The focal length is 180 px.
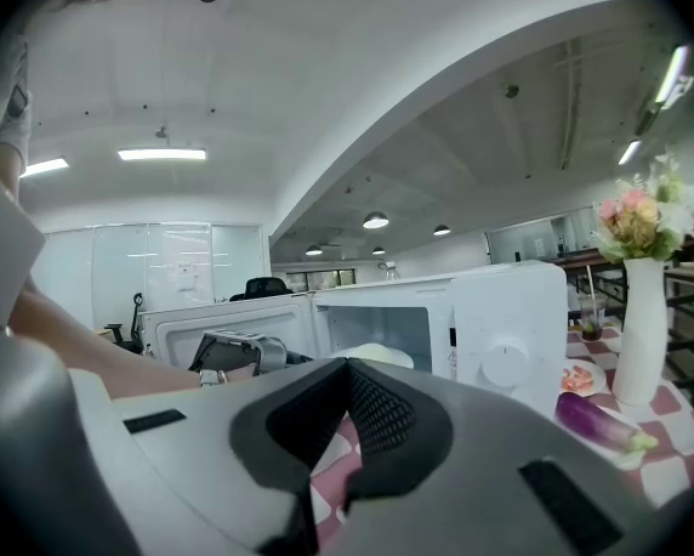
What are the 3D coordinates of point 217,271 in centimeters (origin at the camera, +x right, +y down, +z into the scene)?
(-234.2, -10.8, 293.1)

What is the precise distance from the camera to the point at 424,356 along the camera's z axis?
0.418 meters

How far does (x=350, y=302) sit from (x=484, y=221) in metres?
5.515

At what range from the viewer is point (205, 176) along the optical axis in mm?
2753

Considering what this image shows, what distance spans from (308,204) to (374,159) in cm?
170.9

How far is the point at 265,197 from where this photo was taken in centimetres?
343.4

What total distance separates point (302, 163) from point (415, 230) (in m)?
4.346

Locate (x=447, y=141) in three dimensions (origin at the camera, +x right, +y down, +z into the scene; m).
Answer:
(1.731, -2.367, 2.463)

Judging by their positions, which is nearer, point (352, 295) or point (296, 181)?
point (352, 295)

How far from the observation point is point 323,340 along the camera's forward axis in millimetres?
428

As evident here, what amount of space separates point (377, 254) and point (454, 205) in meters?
2.835

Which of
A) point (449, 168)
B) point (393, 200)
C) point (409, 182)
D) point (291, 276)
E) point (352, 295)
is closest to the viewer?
point (352, 295)

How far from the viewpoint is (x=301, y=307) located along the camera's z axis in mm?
412

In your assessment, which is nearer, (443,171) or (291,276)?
(443,171)

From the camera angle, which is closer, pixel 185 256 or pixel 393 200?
pixel 185 256

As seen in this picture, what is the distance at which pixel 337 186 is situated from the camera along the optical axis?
12.208 feet

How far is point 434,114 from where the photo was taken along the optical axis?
1961 mm

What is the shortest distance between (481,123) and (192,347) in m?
3.888

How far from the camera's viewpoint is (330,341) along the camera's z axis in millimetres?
442

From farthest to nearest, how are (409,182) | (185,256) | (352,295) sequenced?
1. (409,182)
2. (185,256)
3. (352,295)

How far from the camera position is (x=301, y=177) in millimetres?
2195

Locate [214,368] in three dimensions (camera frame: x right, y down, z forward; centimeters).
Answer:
(-15.1, 10.4, 17.1)

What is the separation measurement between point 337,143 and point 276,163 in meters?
2.132
